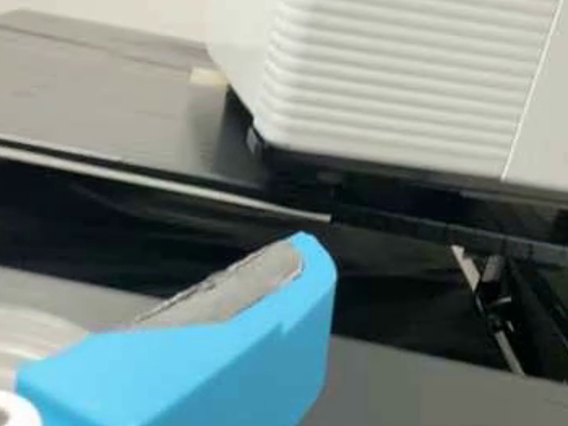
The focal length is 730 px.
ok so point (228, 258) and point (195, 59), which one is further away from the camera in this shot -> Looks like point (195, 59).
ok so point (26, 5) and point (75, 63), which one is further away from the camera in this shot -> Looks like point (26, 5).
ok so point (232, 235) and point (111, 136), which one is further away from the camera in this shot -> Looks like point (232, 235).
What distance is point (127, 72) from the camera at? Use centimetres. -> Close to 75.6 cm.
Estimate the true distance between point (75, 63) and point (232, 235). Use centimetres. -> Close to 26.8 cm.
